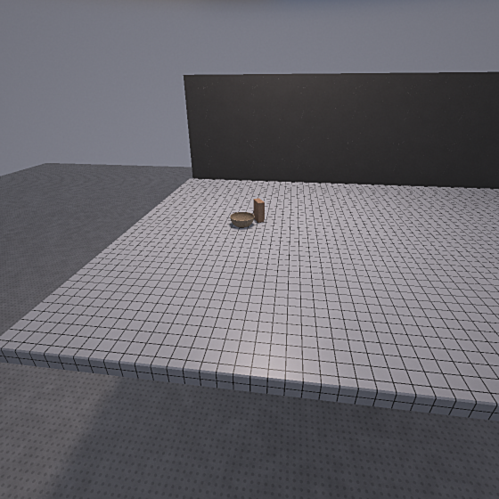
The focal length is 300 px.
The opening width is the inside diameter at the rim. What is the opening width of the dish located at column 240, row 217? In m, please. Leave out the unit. 0.061
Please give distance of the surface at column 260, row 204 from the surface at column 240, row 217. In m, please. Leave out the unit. 0.071
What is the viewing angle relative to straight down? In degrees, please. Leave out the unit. 62
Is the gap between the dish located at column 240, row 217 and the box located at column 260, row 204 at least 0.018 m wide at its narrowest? nope
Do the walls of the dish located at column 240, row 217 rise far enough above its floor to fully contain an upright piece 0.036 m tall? nope
